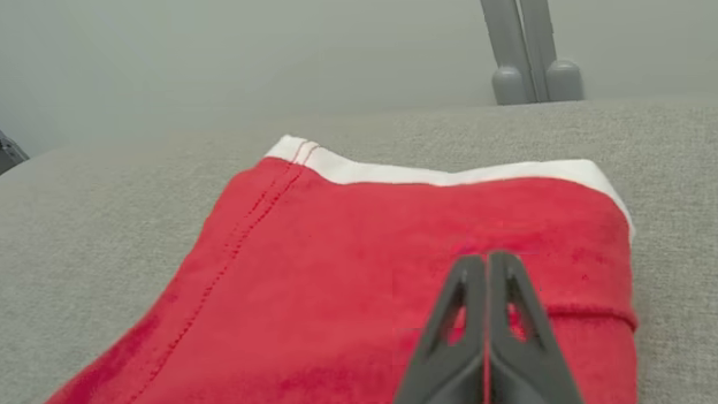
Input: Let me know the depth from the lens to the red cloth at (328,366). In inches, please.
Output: The depth is 6.0 inches.
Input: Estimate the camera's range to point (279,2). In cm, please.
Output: Point (279,2) sits about 74.4 centimetres away.
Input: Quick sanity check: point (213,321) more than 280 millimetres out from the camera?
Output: No
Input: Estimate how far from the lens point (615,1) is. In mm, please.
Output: About 559 millimetres.
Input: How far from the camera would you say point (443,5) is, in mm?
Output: The camera is 650 millimetres from point (443,5).
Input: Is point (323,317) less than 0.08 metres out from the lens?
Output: No
